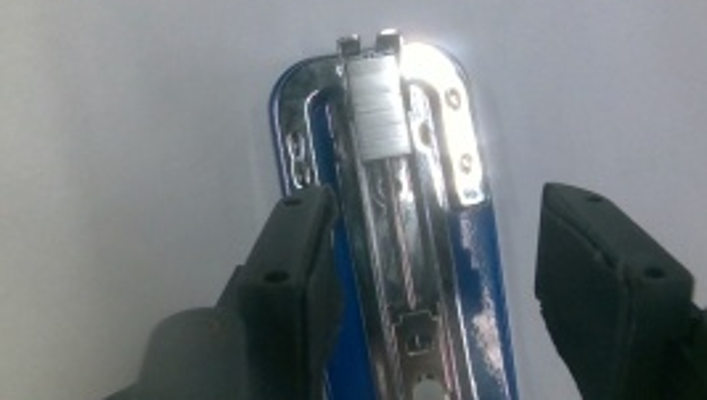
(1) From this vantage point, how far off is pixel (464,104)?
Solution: 0.154 m
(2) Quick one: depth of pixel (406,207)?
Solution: 0.138 m
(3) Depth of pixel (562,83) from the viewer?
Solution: 0.170 m
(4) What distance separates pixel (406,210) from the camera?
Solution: 0.138 m
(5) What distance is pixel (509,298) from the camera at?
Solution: 0.166 m
